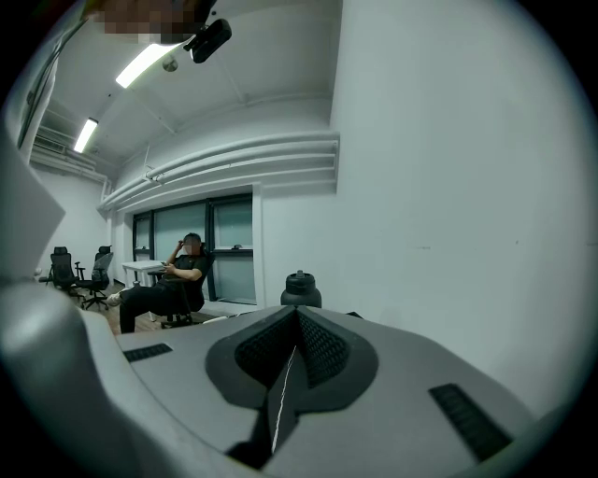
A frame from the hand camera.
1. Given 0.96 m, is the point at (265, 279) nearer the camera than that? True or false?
false
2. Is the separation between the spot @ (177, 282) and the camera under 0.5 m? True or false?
false
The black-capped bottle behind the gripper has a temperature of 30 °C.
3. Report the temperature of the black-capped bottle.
The black-capped bottle is at 30 °C.
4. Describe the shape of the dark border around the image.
Rounded, fisheye-style vignette
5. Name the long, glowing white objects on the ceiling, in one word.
Lights
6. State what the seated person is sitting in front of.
A window
